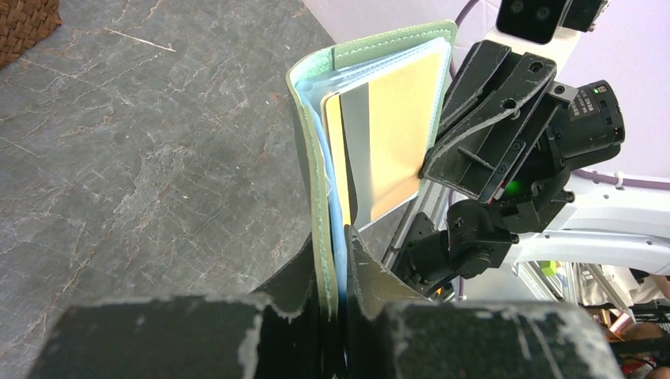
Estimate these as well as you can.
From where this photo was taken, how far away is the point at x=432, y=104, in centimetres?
15.6 cm.
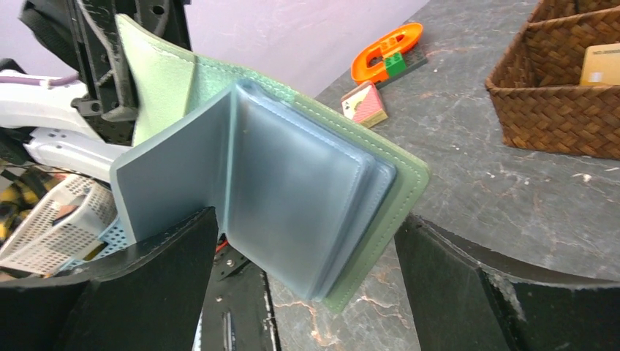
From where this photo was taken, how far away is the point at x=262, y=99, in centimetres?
11.7 cm.
